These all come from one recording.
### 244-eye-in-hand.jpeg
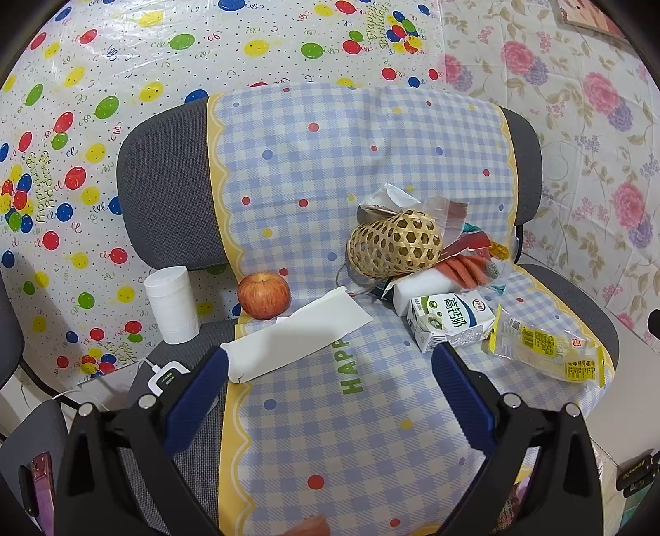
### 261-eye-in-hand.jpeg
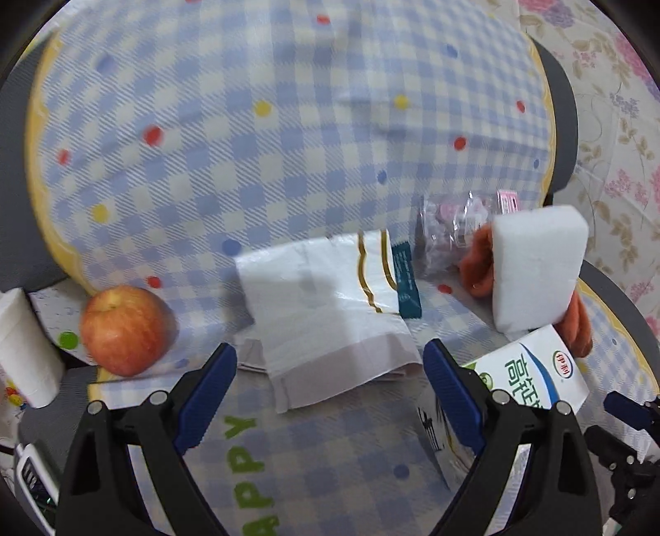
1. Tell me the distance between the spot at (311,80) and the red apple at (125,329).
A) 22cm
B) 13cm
A
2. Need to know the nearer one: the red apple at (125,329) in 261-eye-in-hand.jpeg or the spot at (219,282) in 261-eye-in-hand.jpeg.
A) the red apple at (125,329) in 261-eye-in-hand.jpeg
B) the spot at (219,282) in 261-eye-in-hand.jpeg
A
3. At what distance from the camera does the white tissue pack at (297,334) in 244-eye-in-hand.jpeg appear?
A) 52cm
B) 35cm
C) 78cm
B
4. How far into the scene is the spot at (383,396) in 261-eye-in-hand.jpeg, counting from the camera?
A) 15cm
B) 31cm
A
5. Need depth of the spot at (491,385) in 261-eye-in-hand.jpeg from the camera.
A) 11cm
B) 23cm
A
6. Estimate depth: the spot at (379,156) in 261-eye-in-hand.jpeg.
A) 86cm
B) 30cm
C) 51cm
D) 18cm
D
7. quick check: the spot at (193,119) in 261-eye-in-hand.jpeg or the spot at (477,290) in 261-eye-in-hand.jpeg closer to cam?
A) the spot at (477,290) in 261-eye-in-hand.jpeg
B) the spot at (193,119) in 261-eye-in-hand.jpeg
B
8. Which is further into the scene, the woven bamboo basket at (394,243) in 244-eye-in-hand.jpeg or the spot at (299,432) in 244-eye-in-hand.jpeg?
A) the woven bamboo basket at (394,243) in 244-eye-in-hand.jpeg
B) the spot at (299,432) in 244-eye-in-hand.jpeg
A
